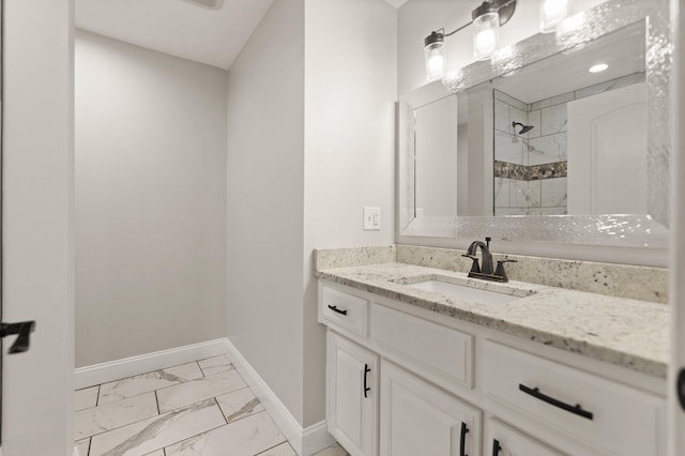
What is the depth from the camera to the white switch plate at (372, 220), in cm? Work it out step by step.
Edge pixels: (371, 206), (371, 230)
Real size across the view ≈ 13.7 cm
Apparent size = 230 - 206 = 24 px
Focal length ≈ 310 px
Distance from the camera = focal length × real size / apparent size = 310 × 13.7 / 24 = 177.0 cm
